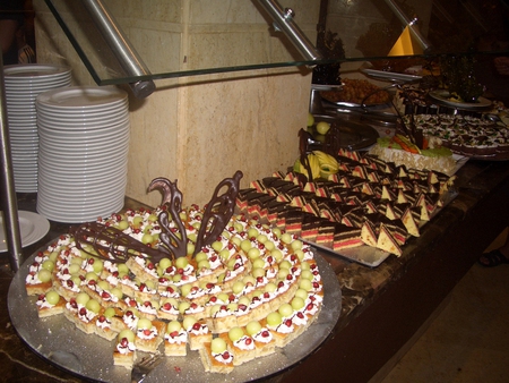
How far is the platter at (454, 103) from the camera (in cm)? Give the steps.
Edge pixels: (429, 95), (491, 105)
Real span ~ 33.8 cm
Apparent span = sqrt((491 - 429)**2 + (105 - 95)**2) = 63 px
Focal length ~ 510 px
Distance from the camera = focal length * real span / apparent span = 510 * 33.8 / 63 = 273.6 cm
